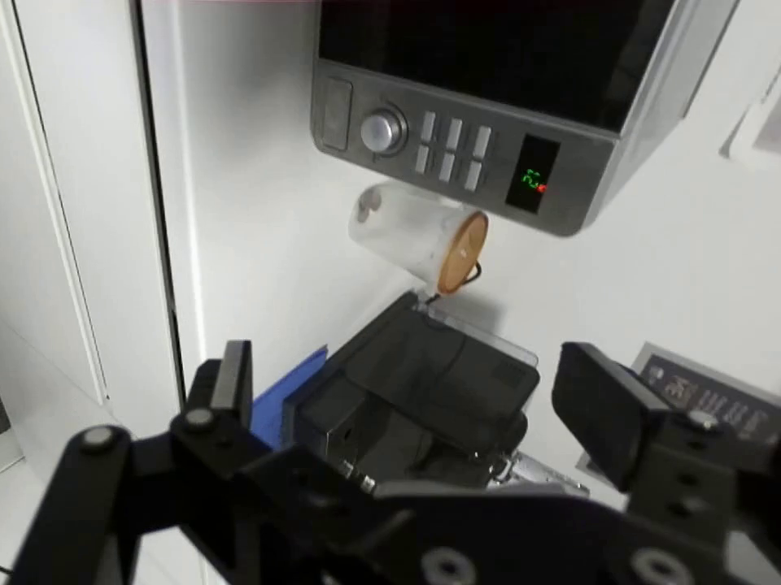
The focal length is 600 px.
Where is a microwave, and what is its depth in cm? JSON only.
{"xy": [507, 102], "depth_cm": 39.7}
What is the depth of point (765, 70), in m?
0.644
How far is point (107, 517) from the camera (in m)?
0.089
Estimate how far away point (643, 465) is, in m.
0.101
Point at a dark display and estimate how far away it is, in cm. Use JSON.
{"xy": [543, 55], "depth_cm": 36.9}
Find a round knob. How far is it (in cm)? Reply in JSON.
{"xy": [381, 127], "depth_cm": 46.8}
